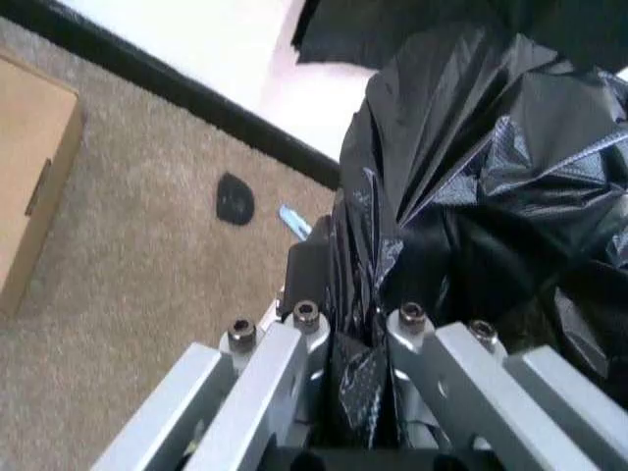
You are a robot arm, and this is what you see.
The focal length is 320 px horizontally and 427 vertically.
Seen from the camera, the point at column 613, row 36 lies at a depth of 12 inches.
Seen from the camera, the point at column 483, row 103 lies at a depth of 5 inches.
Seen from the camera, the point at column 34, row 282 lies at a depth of 13 inches.
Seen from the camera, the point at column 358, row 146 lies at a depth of 5 inches.
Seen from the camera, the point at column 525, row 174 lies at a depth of 5 inches.
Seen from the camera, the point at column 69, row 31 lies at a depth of 15 inches.
